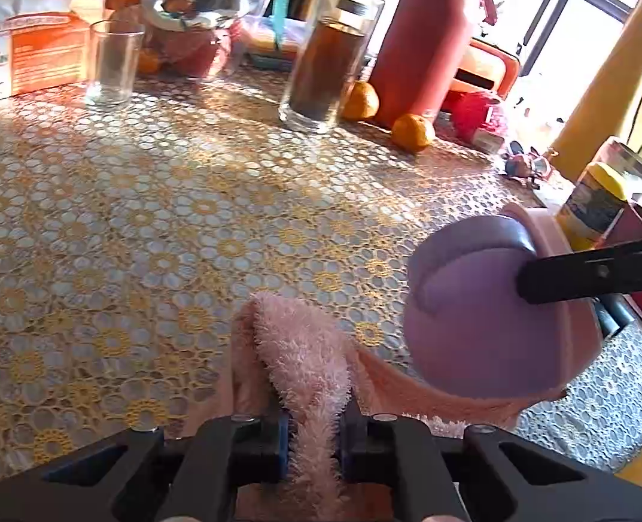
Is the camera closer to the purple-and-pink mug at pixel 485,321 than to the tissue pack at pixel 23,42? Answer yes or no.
yes
